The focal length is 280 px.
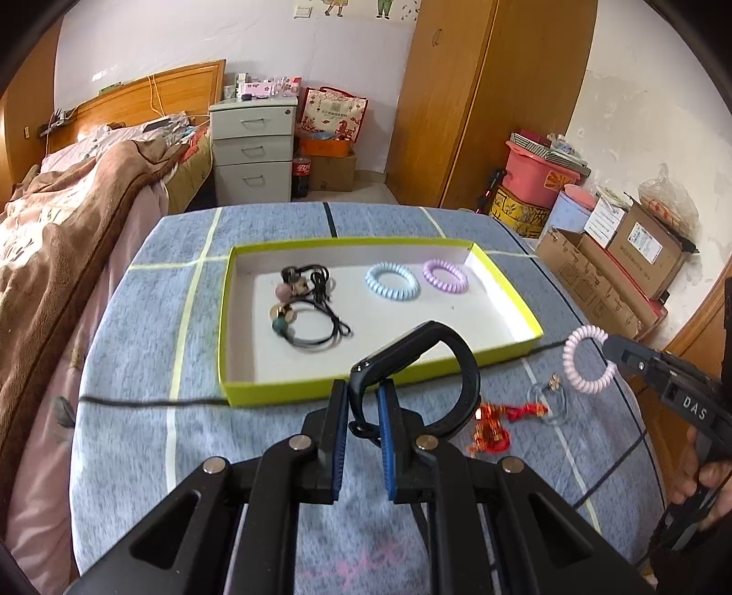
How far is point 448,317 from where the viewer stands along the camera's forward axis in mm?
267

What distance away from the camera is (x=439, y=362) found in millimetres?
194

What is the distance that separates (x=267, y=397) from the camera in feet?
0.56

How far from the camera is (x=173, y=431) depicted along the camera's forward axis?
15.0cm

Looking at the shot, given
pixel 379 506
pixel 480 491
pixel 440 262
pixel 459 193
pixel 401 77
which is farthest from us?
pixel 401 77

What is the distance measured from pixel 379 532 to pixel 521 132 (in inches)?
49.87

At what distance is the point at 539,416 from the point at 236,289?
11.91 inches

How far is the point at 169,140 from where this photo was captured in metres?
0.88

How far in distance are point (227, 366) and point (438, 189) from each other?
1139 mm

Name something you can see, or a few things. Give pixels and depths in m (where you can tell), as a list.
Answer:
- blue spiral tie (392, 282)
- blue cloth (137, 366): 0.174 m
- purple spiral tie (445, 276)
- black wristband (426, 366): 0.194 m
- yellow-green tray (513, 293): 0.269 m

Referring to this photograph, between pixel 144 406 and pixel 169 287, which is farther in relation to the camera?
pixel 169 287

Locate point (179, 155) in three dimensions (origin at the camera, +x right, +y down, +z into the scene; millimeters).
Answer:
(-711, -622, 793)

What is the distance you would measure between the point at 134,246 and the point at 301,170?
106.7cm

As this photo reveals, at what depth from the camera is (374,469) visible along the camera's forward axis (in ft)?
0.54

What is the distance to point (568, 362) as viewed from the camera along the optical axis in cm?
16.1

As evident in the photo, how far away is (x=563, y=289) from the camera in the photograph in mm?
350

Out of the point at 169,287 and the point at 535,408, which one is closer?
the point at 535,408

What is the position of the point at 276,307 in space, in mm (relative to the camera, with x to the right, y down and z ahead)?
(-74, -6, 235)
